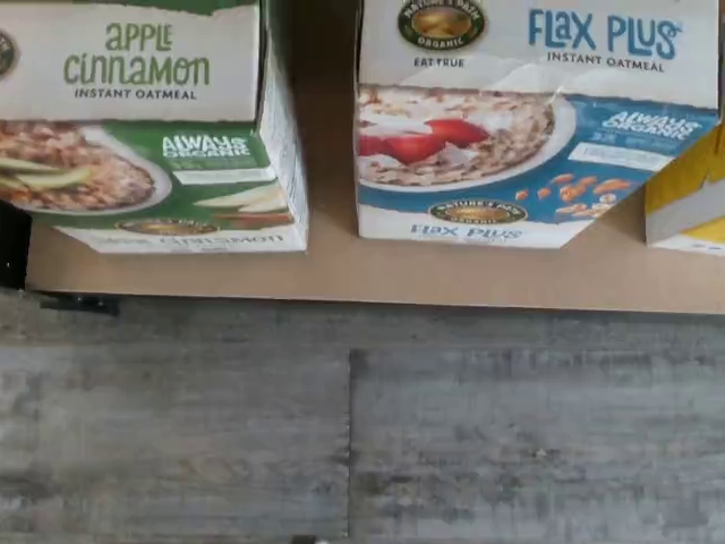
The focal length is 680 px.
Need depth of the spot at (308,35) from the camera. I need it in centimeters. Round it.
The spot at (308,35) sits about 44 centimeters away.
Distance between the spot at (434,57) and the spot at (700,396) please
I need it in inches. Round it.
Just about 15 inches.
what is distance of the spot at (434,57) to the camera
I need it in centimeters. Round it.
About 23 centimeters.
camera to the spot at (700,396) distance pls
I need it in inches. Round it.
19 inches.
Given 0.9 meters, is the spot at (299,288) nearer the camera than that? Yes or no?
Yes
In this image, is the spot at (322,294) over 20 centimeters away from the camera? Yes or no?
Yes
